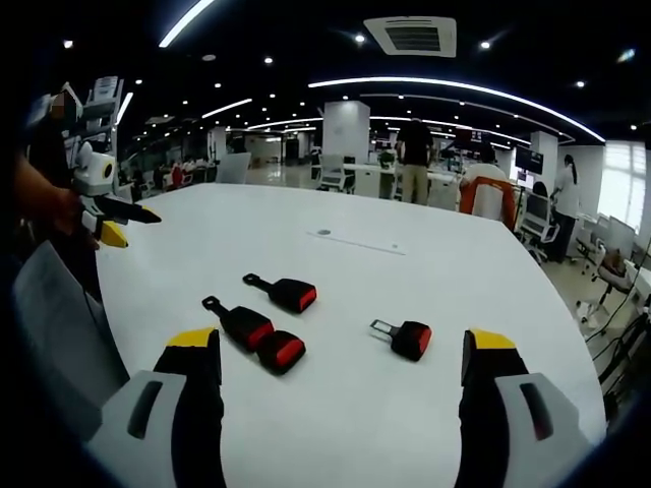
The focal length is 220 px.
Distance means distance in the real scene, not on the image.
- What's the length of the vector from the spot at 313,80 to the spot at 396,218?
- 4668 millimeters
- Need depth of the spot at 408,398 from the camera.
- 189 millimeters
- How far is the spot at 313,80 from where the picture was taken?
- 3879 millimeters
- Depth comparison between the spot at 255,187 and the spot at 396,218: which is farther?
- the spot at 255,187
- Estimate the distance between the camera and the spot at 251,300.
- 352 millimeters
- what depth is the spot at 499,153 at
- 4599 millimeters
